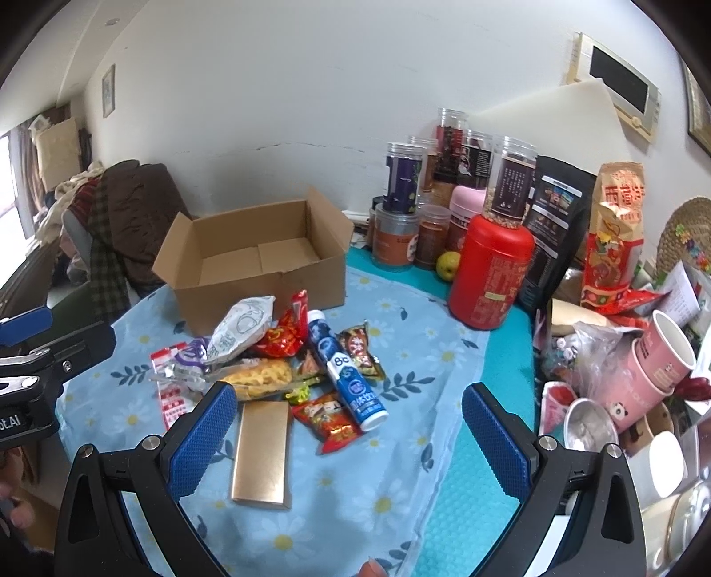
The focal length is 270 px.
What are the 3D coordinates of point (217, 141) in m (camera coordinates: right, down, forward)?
(-0.472, -0.573, 0.764)

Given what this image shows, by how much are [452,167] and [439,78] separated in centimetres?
20.9

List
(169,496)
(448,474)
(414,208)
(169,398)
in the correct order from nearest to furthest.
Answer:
(169,496) → (448,474) → (169,398) → (414,208)

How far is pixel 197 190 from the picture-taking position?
3.112ft

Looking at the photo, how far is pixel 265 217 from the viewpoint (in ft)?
1.67

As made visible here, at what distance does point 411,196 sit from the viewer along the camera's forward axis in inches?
16.13

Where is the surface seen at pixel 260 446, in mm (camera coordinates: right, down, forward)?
(-77, 123, 202)

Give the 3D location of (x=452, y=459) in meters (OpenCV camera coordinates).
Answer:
(0.099, 0.153, 0.222)

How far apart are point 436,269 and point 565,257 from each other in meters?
0.24

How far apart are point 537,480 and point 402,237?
1.430 ft

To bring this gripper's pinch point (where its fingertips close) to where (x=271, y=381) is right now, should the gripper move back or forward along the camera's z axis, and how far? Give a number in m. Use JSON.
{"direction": "forward", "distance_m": 0.106}

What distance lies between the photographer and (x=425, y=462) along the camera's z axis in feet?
0.69

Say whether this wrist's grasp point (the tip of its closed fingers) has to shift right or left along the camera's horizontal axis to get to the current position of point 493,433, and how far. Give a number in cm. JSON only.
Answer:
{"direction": "right", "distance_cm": 4.7}

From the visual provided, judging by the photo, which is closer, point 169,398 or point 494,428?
point 494,428

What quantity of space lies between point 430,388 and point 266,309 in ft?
0.70

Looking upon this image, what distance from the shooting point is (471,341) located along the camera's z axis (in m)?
0.36

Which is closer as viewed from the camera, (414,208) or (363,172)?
(414,208)

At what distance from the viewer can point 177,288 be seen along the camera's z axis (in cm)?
30.6

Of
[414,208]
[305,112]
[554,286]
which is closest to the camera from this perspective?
[554,286]

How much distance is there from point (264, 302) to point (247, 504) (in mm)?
230

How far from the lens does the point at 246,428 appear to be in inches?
8.48

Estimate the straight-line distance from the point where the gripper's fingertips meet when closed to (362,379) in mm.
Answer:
123

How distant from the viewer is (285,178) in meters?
0.74

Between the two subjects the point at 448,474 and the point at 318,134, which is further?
the point at 318,134

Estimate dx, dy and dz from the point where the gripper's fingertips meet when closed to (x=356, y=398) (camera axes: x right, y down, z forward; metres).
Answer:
(0.004, 0.048, 0.102)

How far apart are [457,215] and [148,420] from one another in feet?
1.84

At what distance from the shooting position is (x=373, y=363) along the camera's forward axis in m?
0.29
